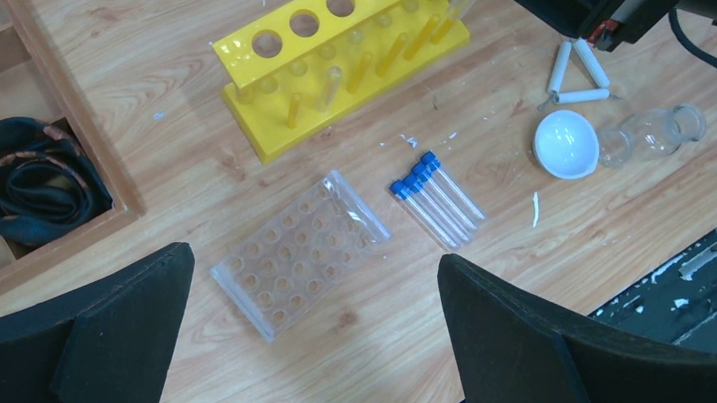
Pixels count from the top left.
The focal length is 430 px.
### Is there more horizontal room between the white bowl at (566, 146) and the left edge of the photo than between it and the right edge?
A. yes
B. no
A

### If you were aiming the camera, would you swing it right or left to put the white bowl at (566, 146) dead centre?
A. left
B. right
B

